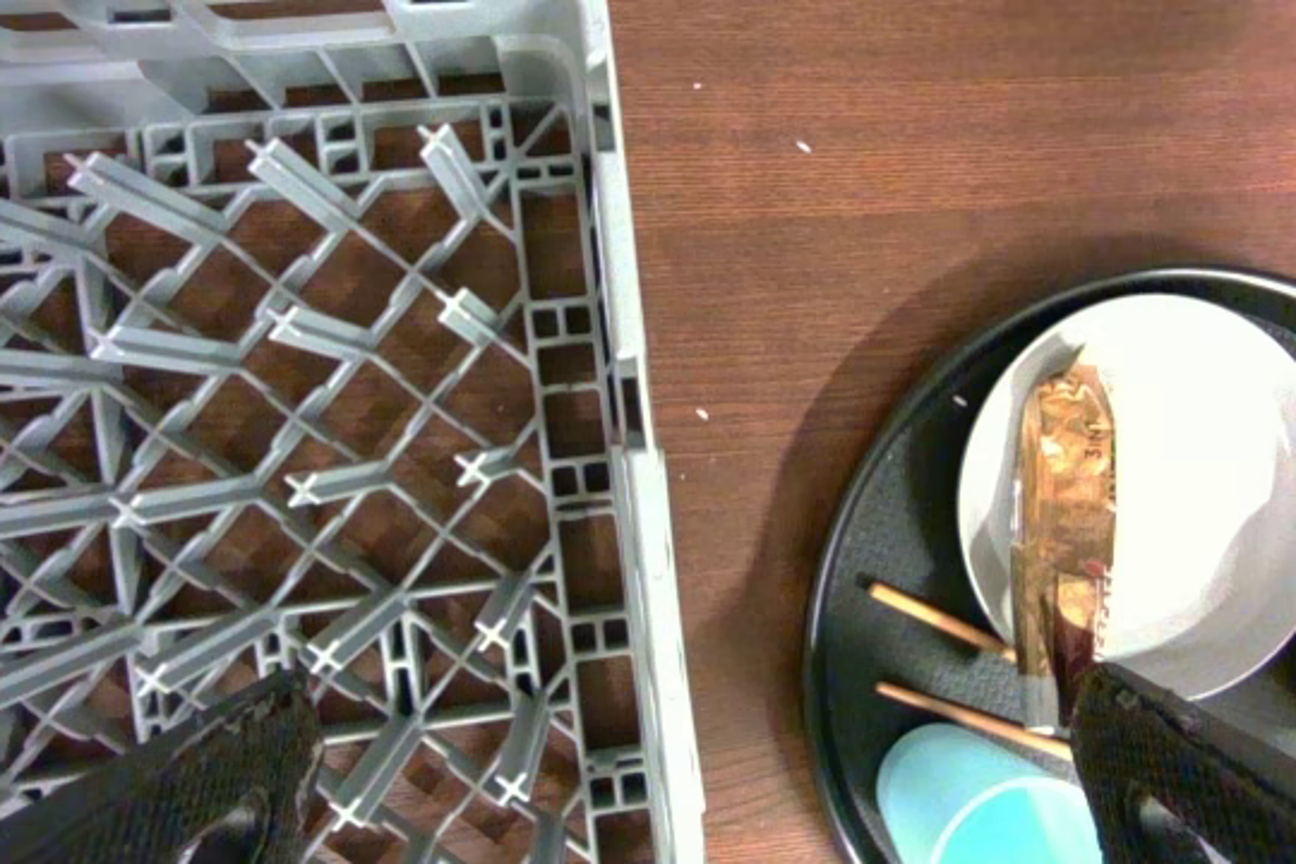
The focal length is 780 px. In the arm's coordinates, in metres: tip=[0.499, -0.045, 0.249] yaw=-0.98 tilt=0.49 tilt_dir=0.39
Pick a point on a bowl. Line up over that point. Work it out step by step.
Bowl: at (1225, 440)
Spot straight below the gripper: (649, 550)
Offset right in the picture ~ 0.278 m
Offset up in the picture ~ 0.037 m
Picture right, in the arm's axes = (cos(yaw), sin(yaw)) = (cos(-0.98), sin(-0.98)) = (0.557, -0.830)
Picture up, in the arm's axes = (-sin(yaw), cos(yaw)) = (0.830, 0.557)
Move = offset right * picture right + offset up * picture up = 0.278 * (0.557, -0.830) + 0.037 * (0.830, 0.557) = (0.186, -0.210) m
New position = tip + move = (0.499, -0.045) + (0.186, -0.210) = (0.685, -0.255) m
Distance to move = sqrt(0.186**2 + (-0.210)**2) = 0.281 m
Lined up before the move (within 0.02 m)? 0.281 >= 0.02, so no
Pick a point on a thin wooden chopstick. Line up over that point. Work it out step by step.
Thin wooden chopstick: at (980, 721)
Spot straight below the gripper: (649, 550)
Offset right in the picture ~ 0.157 m
Offset up in the picture ~ -0.093 m
Picture right, in the arm's axes = (cos(yaw), sin(yaw)) = (cos(-0.98), sin(-0.98)) = (0.557, -0.830)
Picture up, in the arm's axes = (-sin(yaw), cos(yaw)) = (0.830, 0.557)
Move = offset right * picture right + offset up * picture up = 0.157 * (0.557, -0.830) + (-0.093) * (0.830, 0.557) = (0.010, -0.182) m
New position = tip + move = (0.499, -0.045) + (0.010, -0.182) = (0.509, -0.227) m
Distance to move = sqrt(0.010**2 + (-0.182)**2) = 0.182 m
Lined up before the move (within 0.02 m)? 0.182 >= 0.02, so no
